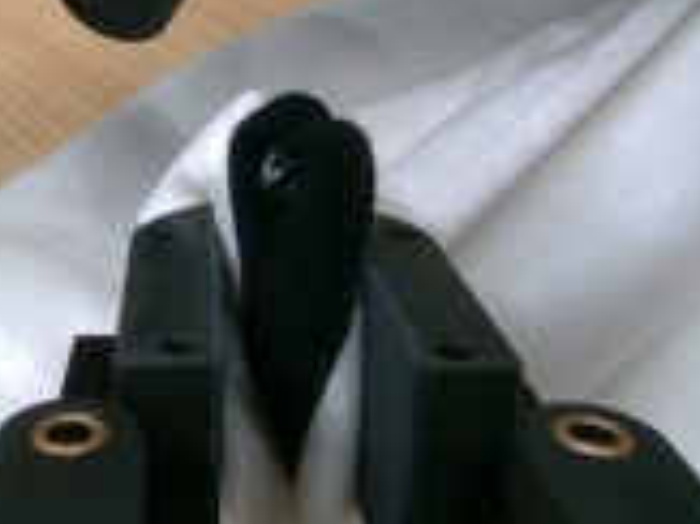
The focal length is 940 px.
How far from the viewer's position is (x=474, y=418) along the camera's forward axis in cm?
7.5

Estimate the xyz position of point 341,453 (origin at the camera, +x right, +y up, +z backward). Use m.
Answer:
(-0.001, -0.018, -0.090)

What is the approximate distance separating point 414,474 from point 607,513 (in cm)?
1.6

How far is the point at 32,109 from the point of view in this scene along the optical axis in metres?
0.250

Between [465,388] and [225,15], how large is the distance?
0.707ft

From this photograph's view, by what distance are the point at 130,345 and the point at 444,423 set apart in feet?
0.083

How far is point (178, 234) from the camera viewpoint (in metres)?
0.098

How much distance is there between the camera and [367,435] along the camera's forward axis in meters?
0.087

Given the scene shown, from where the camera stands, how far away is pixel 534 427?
2.88 inches

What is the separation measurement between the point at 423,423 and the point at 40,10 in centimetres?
25.6

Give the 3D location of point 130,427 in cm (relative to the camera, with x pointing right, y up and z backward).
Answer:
(-1.6, -1.2, -6.8)

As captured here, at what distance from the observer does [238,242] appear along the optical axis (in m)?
0.095

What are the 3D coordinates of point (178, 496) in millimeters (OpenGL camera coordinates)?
(-14, -19, -74)

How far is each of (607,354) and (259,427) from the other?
0.080 metres

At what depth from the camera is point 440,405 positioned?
0.074 m

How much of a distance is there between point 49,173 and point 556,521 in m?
0.171

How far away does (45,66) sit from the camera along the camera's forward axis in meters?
0.265

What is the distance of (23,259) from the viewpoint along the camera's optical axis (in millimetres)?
195
